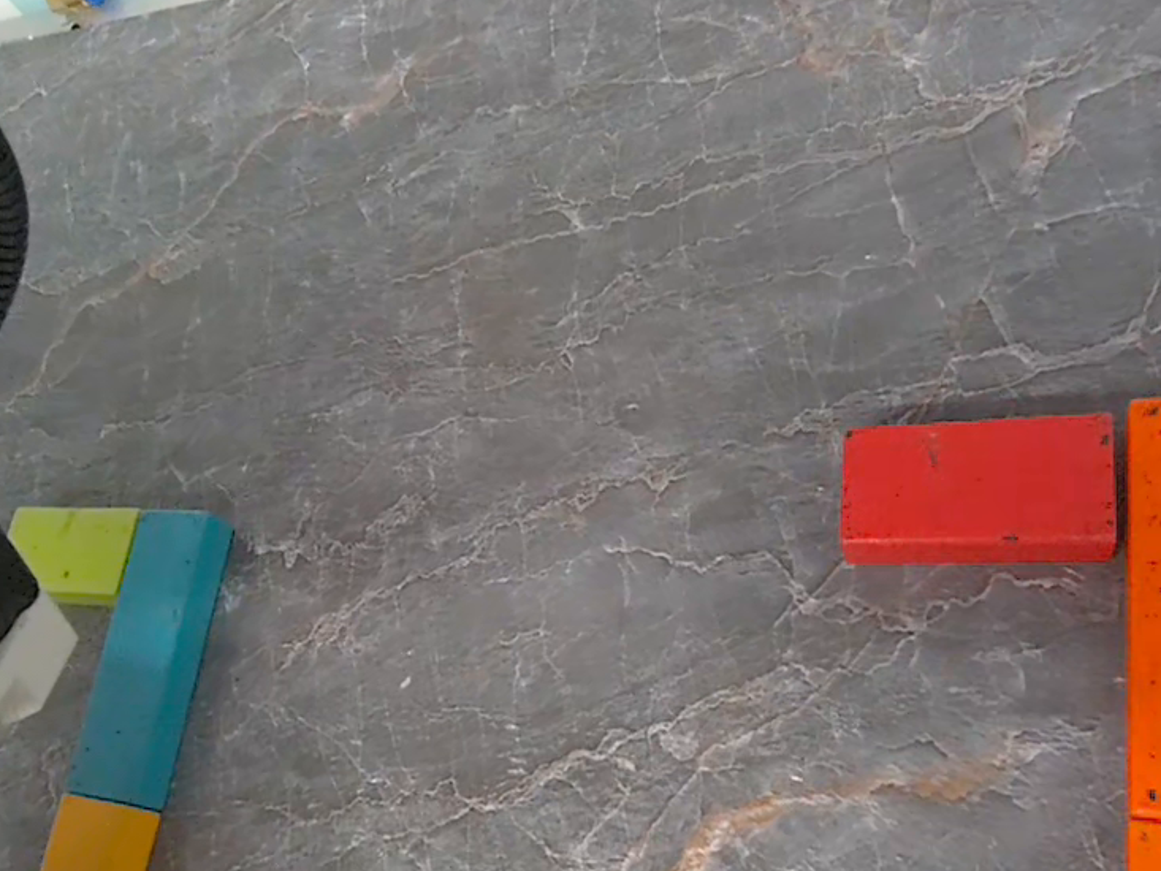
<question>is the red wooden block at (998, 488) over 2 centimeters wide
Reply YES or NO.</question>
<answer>YES</answer>
